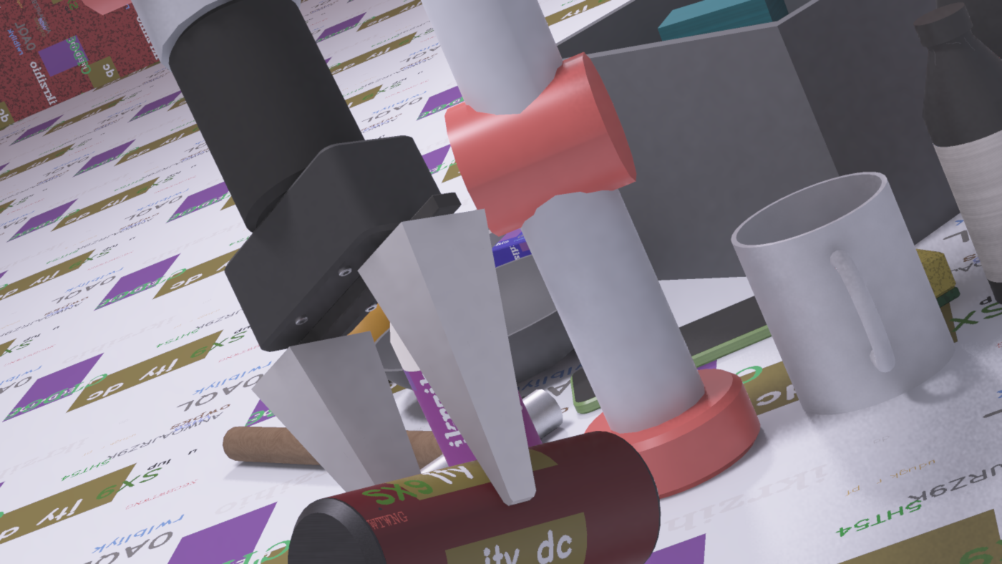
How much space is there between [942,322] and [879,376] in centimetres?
5.5

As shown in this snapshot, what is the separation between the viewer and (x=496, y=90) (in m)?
1.313

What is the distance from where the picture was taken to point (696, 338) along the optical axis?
1.562 meters

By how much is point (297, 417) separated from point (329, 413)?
0.73 inches

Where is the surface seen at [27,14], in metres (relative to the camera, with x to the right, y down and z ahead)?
(-0.836, -0.472, 4.378)

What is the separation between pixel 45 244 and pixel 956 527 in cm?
203.6

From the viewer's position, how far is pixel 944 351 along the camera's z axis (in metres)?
1.359

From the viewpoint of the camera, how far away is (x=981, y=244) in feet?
4.581

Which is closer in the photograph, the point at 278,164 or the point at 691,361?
the point at 278,164

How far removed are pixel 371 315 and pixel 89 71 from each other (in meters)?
2.723

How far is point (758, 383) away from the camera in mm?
1459

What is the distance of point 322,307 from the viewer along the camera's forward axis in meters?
0.900

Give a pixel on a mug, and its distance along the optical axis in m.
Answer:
(844, 293), 1.330 m

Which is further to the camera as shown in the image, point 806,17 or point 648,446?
point 806,17

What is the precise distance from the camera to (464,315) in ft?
2.789

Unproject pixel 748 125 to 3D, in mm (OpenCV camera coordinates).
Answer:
(159, -100, 1589)

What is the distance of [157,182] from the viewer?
3.117m

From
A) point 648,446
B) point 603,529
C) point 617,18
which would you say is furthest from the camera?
point 617,18
